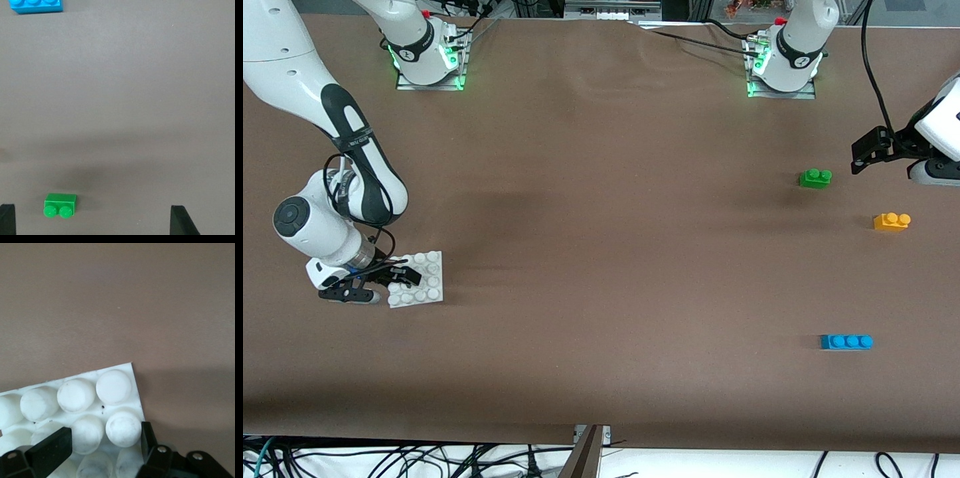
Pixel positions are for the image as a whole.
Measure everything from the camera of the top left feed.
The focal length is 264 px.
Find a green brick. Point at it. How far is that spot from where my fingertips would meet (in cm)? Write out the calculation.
Where the fingertips would meet: pixel (94, 211), depth ≈ 16.4 cm
Green brick: pixel (60, 205), depth ≈ 54.1 cm
Ahead = object depth − fingertip depth = 54.1 − 16.4 = 37.7 cm
Right of the fingertips ≈ -9.4 cm
Down from the fingertips ≈ 13.1 cm
Straight-line distance = √(ahead² + right² + down²) = √(37.7² + (-9.4)² + 13.1²) = 41.0 cm
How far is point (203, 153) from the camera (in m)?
0.580
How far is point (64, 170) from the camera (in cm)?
57.6
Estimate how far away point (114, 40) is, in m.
0.545
